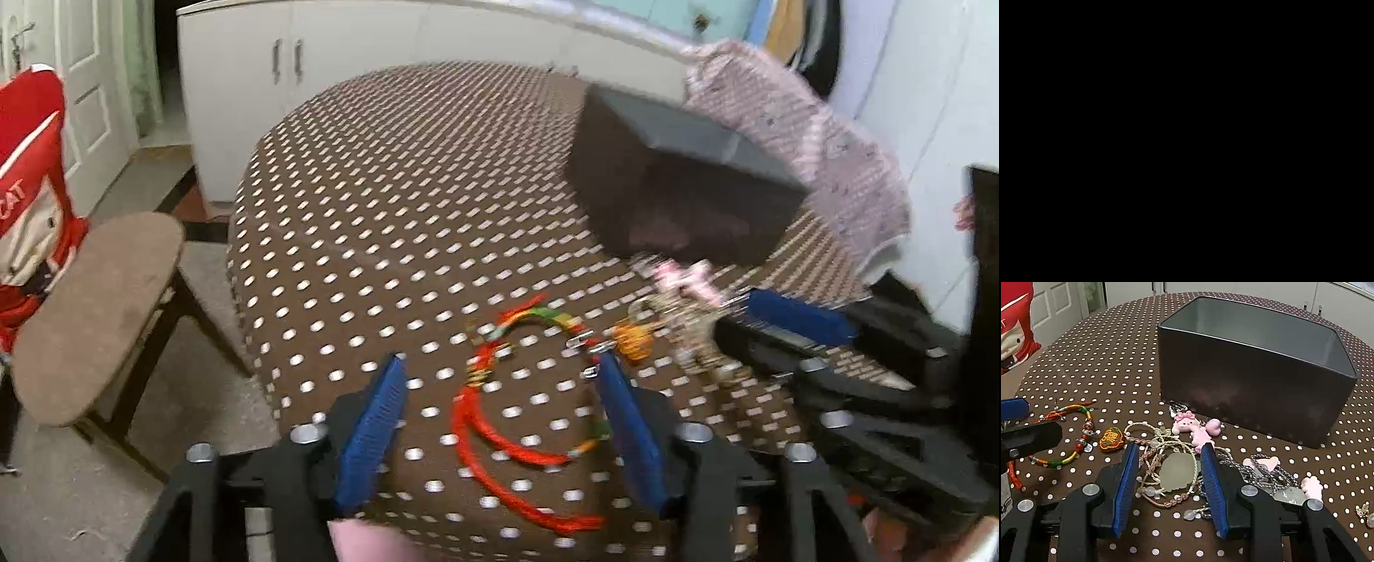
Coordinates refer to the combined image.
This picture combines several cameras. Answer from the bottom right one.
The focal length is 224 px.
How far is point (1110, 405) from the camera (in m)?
0.185
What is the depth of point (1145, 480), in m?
0.132
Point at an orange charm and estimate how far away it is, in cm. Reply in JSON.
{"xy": [1111, 439], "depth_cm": 15.1}
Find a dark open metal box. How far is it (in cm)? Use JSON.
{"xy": [1252, 371], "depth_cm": 13.2}
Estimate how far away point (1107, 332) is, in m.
0.299
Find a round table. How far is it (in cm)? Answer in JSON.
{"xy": [1104, 338], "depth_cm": 28.4}
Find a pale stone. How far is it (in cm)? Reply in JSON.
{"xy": [1178, 472], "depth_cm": 13.4}
